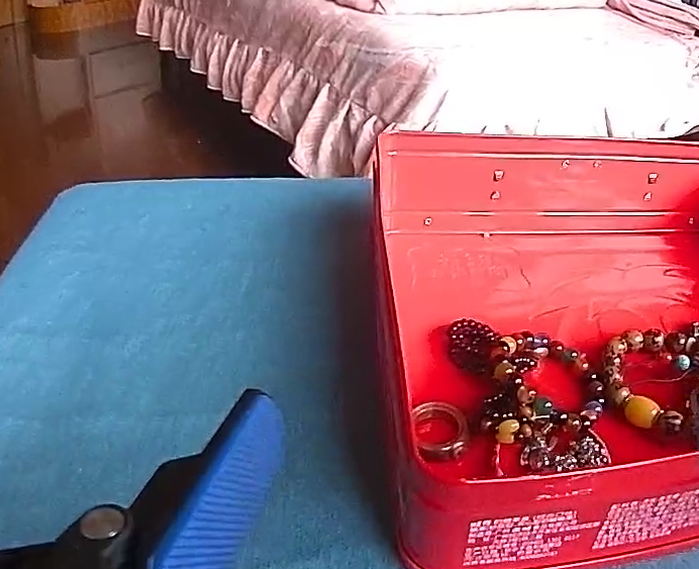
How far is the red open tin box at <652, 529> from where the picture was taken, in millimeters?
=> About 179 millimetres from the camera.
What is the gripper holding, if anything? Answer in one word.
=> Nothing
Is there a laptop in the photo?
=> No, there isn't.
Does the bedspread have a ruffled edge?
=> Yes, it does.
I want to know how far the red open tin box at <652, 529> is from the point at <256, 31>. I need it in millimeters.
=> 1336 millimetres or so.
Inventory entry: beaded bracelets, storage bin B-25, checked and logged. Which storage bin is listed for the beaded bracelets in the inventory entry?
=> Bin B-25
